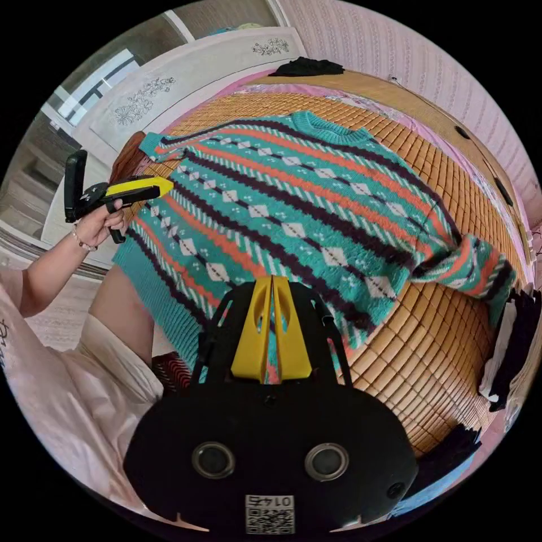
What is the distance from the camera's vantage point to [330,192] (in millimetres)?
285

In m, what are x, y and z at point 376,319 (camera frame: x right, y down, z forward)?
(0.156, 0.063, 0.197)

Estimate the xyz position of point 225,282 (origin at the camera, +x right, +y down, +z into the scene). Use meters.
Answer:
(-0.081, 0.009, 0.277)

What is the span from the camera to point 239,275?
0.896 ft

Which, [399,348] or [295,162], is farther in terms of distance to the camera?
[295,162]

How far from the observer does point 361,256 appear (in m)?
0.233

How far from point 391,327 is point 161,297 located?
18.77 inches

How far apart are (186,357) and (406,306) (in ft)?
1.484

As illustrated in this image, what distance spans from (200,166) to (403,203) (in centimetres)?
54.5

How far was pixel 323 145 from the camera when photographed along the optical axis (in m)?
0.317

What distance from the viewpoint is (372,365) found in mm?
217

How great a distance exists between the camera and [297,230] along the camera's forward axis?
27.8cm

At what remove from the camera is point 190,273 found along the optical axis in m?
0.298

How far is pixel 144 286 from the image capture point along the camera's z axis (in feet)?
1.139

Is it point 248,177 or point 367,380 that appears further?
point 248,177

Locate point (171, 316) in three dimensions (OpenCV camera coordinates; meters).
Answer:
(-0.216, 0.086, 0.300)

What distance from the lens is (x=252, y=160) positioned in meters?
0.349

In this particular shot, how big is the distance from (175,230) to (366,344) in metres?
0.466

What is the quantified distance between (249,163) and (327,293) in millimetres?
369

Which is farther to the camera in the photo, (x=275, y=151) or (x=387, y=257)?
(x=275, y=151)

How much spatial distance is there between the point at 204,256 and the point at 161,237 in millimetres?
178
